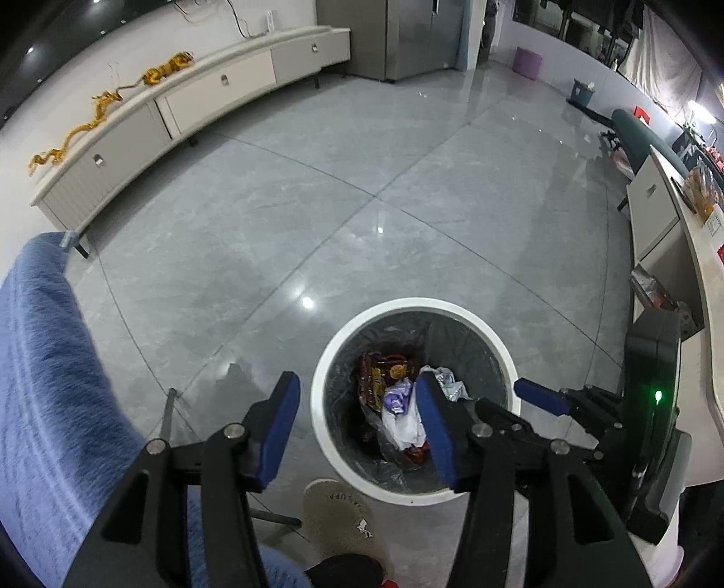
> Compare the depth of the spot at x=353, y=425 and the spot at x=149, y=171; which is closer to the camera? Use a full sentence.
Looking at the spot at x=353, y=425 and the spot at x=149, y=171, what sits nearer the lens is the spot at x=353, y=425.
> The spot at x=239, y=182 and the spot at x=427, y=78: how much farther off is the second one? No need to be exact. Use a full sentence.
Relative to the camera, the spot at x=427, y=78 is deeper than the spot at x=239, y=182 by 54 cm.
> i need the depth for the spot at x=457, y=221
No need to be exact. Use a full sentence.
From the lens, the spot at x=457, y=221 is about 76 cm away.
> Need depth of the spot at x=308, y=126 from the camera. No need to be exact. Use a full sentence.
The estimated depth of the spot at x=308, y=126 from the camera is 103 cm.
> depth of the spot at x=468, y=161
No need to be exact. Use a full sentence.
The spot at x=468, y=161 appears at a camera distance of 91 cm.
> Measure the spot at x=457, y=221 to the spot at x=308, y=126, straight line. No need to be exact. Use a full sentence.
The distance separating the spot at x=457, y=221 and the spot at x=308, y=126 is roughly 79 cm.
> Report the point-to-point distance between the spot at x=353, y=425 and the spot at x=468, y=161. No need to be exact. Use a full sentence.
As the crow flies, the spot at x=353, y=425 to the spot at x=468, y=161 is 100 cm.
